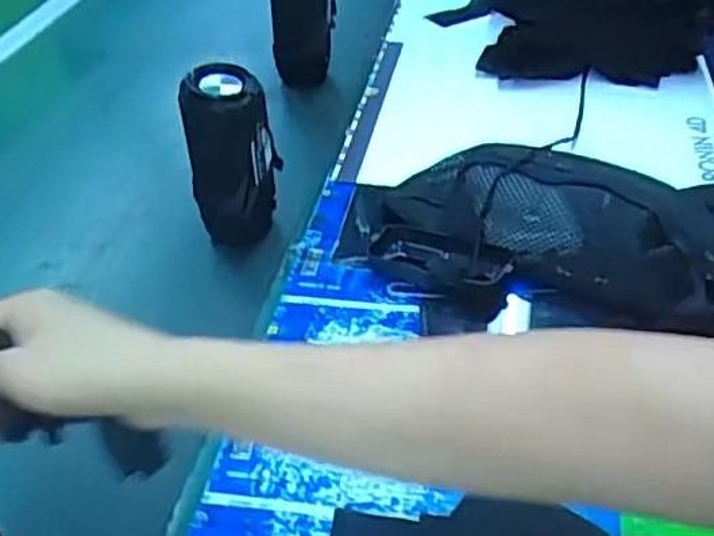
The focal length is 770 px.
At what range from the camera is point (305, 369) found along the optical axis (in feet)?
1.13

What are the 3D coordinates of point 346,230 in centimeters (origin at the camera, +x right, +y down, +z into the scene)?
(-0.9, -3.2, 65.3)

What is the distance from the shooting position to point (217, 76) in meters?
0.58

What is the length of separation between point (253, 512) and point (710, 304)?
0.33 metres

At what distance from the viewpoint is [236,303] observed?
625 mm

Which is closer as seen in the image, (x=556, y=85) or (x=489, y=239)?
(x=489, y=239)

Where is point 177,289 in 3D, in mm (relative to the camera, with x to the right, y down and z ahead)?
(-149, 18, 638)

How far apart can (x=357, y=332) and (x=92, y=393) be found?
0.767 feet

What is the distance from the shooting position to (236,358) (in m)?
0.35

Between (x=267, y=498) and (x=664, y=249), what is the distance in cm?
30.5

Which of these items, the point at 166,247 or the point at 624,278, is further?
the point at 166,247

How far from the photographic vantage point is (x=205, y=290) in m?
0.64

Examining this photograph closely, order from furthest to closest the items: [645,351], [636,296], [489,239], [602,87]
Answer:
[602,87], [489,239], [636,296], [645,351]

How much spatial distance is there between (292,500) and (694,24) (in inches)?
27.88

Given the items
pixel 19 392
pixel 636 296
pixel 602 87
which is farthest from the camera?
pixel 602 87

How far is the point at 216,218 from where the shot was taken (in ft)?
2.06

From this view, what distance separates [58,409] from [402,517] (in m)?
0.20

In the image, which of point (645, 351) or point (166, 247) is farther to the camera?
point (166, 247)

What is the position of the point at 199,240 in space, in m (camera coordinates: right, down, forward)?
(-0.136, -0.023, 0.661)

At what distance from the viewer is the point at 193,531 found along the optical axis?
445mm

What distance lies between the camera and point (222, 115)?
567 mm

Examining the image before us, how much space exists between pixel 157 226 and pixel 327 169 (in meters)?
0.17

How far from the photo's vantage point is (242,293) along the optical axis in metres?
0.63
